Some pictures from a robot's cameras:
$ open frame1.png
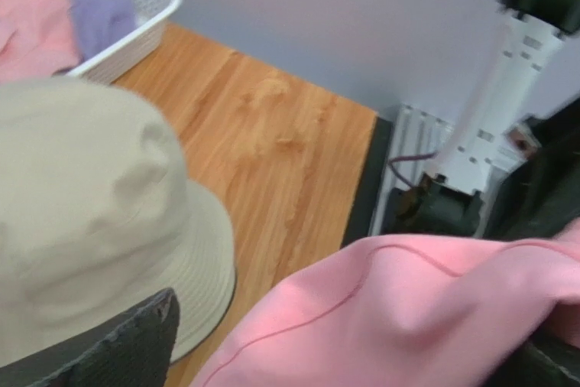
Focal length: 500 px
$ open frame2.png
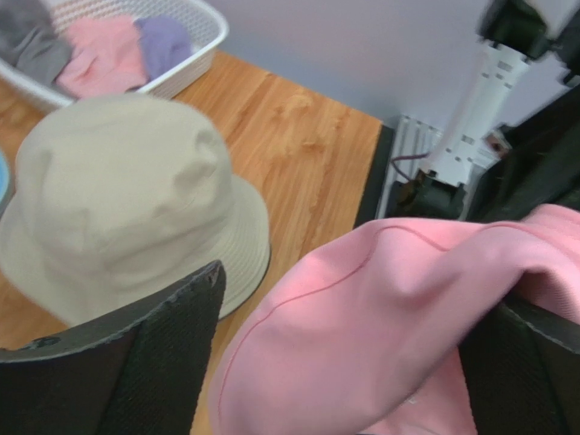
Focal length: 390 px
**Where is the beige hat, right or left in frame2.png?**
left

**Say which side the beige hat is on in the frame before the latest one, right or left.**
left

